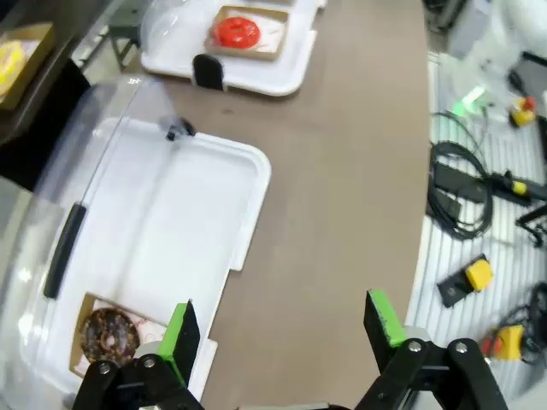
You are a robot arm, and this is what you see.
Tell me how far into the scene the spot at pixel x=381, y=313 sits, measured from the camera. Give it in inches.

5

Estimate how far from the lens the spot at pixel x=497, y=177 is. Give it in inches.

25

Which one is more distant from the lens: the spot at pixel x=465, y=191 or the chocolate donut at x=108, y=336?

spot at pixel x=465, y=191

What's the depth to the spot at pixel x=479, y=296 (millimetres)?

565

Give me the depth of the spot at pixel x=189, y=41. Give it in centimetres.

54

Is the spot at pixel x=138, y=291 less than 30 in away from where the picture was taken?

yes

